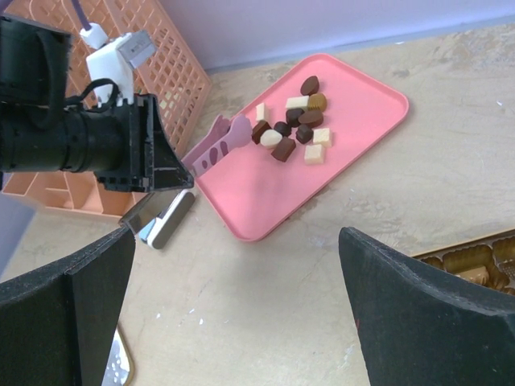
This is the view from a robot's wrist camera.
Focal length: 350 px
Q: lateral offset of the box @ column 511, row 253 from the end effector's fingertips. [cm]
right by 25.4 centimeters
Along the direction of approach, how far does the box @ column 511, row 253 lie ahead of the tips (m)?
around 0.078 meters
